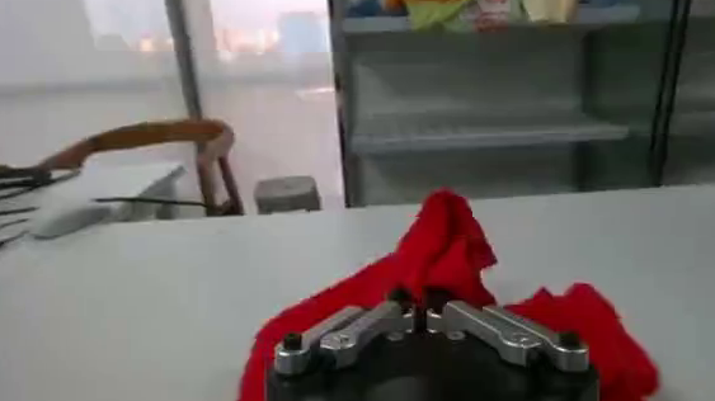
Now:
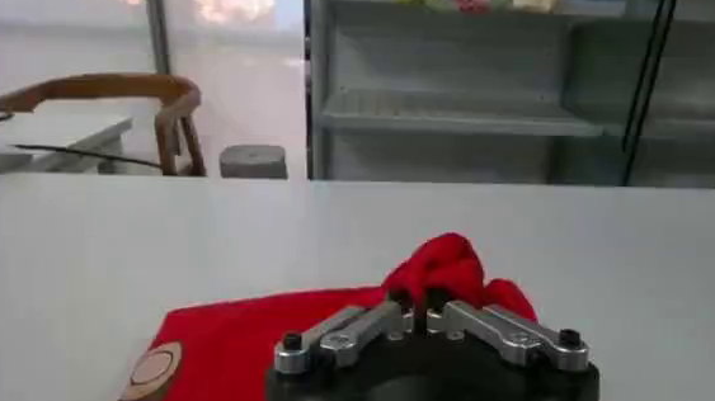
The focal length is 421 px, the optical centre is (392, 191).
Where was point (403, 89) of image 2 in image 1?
[426, 110]
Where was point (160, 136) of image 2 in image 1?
[201, 177]
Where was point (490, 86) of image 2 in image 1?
[511, 99]
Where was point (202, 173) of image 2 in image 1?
[240, 210]
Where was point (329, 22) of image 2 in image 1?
[349, 55]
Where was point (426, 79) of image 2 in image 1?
[447, 98]
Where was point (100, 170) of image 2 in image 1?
[157, 216]
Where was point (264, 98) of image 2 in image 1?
[292, 131]
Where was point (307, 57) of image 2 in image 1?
[338, 88]
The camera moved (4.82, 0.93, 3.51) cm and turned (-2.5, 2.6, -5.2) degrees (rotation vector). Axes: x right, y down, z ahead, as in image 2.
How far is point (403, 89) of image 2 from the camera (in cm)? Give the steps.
In image 1: (426, 110)
Lens distortion: small
Corrected for the turn = (426, 110) rotated by (2.5, -2.6, 5.2) degrees = (415, 94)
Shift in x = 415 - 403 = 12 px
Pixels from centre = 415 - 392 = 23 px
Depth = (focal length * move right - pixels from centre * move ahead) / shift = (421 * 4.82 - 23 * 3.51) / 12 = (2029.22 - 80.73) / 12 = 1948.49 / 12 = 162.4 cm
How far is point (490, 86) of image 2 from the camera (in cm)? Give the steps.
In image 1: (511, 99)
Lens distortion: small
Corrected for the turn = (511, 99) rotated by (2.5, -2.6, 5.2) degrees = (500, 91)
Shift in x = 500 - 490 = 10 px
Pixels from centre = 500 - 392 = 108 px
Depth = (focal length * move right - pixels from centre * move ahead) / shift = (421 * 4.82 - 108 * 3.51) / 10 = (2029.22 - 379.08) / 10 = 1650.14 / 10 = 165.0 cm
